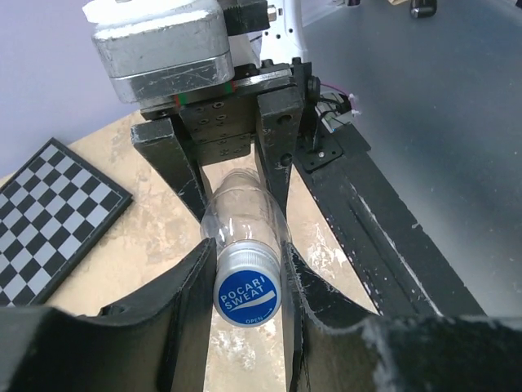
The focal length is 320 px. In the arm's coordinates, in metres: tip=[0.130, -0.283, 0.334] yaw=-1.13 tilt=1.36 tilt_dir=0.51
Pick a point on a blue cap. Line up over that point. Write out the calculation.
Blue cap: at (248, 292)
Spot straight below the gripper: (248, 251)
Error right in the image ≈ 0.004 m
Error up in the image ≈ -0.020 m
Image right, in the arm's axes = (cos(yaw), sin(yaw)) = (cos(-1.13), sin(-1.13)) = (0.427, -0.904)
Image up, in the arm's axes = (-sin(yaw), cos(yaw)) = (0.904, 0.427)
Move = error right * image right + error up * image up = 0.004 * (0.427, -0.904) + (-0.020) * (0.904, 0.427) = (-0.016, -0.012) m
Target = tip + move = (0.130, -0.283) + (-0.016, -0.012) = (0.114, -0.295) m
Length of the move = sqrt((-0.016)^2 + (-0.012)^2) = 0.02000 m
Lined up before moving (within 0.02 m)? 0.02000 >= 0.02, so no
